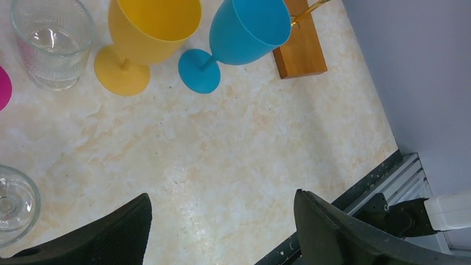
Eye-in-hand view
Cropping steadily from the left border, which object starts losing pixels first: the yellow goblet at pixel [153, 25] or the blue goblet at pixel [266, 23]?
the yellow goblet
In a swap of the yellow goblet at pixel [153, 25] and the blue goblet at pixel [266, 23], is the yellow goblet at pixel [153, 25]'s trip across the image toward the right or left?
right
